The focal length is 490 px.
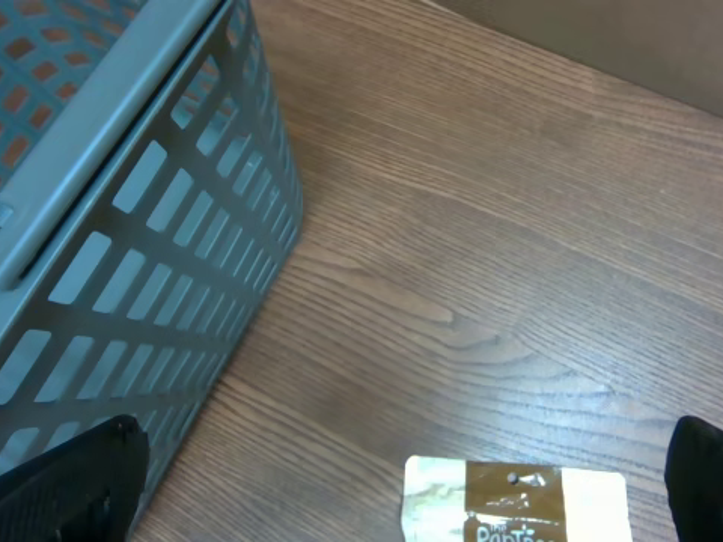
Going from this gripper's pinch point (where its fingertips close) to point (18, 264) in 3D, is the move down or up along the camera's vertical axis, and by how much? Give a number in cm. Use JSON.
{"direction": "up", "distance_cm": 3.6}

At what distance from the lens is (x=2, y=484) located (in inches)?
2.72

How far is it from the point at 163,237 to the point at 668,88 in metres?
0.426

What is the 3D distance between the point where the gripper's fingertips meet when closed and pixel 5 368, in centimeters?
13.6

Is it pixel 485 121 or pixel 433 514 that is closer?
pixel 433 514

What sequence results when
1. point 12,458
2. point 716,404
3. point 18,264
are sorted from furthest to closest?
point 716,404, point 12,458, point 18,264

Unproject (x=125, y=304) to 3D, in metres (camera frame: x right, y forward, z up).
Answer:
(-0.090, 0.195, -0.013)

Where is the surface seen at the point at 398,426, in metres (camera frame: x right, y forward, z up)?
(0.028, 0.366, -0.117)

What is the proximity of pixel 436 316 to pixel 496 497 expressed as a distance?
0.139 meters

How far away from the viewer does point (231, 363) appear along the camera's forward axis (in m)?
0.394

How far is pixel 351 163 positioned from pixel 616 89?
0.800 ft

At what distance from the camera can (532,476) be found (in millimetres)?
344

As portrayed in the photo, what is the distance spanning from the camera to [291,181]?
0.329m

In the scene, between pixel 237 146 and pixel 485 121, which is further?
pixel 485 121

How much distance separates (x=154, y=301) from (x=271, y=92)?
0.381 ft

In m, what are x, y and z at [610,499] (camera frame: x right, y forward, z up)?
(0.178, 0.333, -0.163)

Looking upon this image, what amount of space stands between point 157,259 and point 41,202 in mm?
80

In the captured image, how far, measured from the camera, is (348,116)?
1.441 feet

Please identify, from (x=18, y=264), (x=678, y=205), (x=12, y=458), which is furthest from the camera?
(x=678, y=205)

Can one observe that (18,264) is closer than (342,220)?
Yes

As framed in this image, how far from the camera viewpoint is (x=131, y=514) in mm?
92

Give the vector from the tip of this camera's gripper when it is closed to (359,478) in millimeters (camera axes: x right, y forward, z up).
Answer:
(-8, 266, -119)

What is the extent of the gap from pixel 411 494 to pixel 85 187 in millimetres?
304

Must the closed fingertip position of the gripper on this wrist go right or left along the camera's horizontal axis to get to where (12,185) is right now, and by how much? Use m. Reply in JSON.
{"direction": "left", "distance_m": 0.095}

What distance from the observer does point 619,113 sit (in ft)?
1.339

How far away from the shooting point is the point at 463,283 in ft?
1.272

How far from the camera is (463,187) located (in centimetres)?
40.9
